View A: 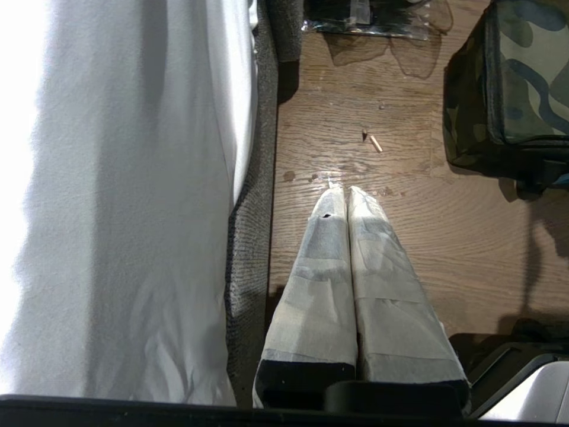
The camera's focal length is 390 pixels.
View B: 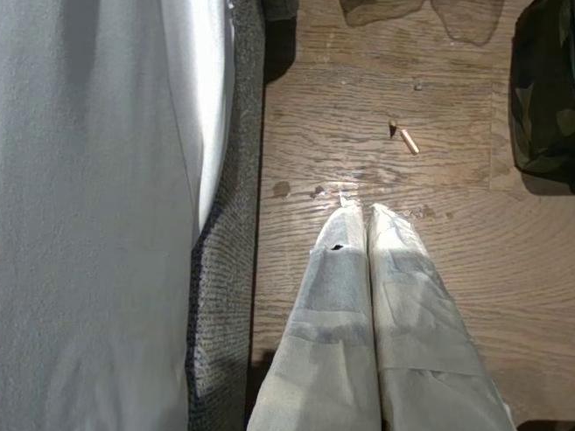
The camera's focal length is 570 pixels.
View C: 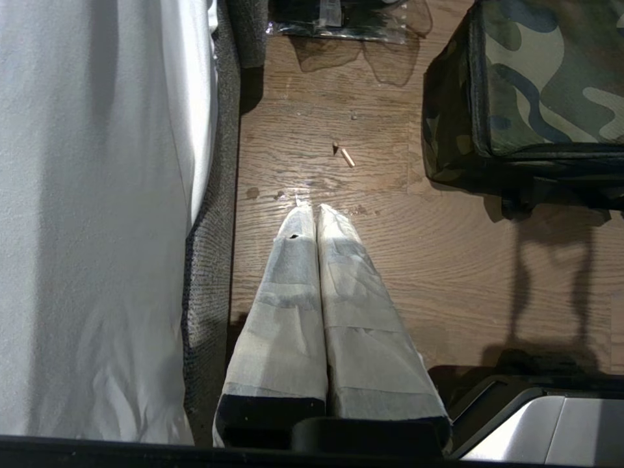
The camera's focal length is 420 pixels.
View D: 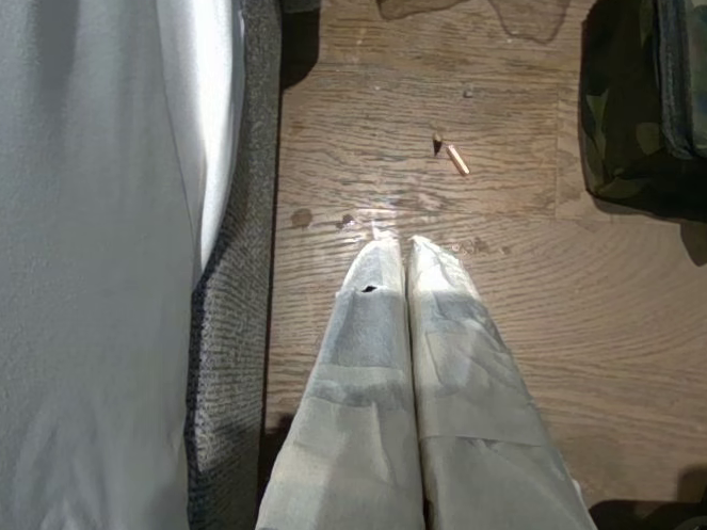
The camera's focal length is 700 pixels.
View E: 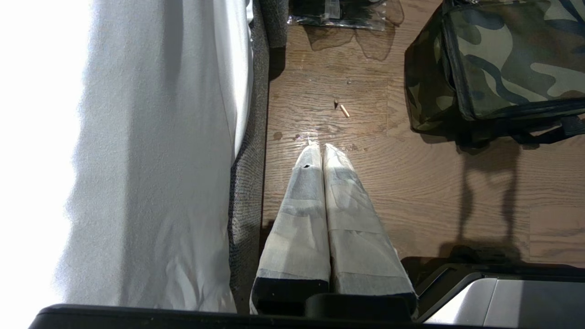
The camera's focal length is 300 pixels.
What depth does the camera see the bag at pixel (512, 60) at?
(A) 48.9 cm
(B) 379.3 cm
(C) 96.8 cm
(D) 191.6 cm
(A)
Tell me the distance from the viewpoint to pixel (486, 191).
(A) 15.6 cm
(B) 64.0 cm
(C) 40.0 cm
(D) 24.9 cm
(B)
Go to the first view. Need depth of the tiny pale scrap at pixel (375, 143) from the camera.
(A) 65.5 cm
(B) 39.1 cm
(A)
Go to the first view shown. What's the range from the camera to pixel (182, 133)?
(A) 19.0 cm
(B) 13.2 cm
(A)
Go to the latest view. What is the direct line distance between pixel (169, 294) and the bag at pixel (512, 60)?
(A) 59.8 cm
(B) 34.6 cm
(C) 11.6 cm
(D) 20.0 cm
(A)
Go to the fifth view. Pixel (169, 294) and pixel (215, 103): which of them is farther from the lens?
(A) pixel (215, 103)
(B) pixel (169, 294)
(A)
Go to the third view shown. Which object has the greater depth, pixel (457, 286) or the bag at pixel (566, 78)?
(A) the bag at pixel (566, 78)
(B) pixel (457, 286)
(B)
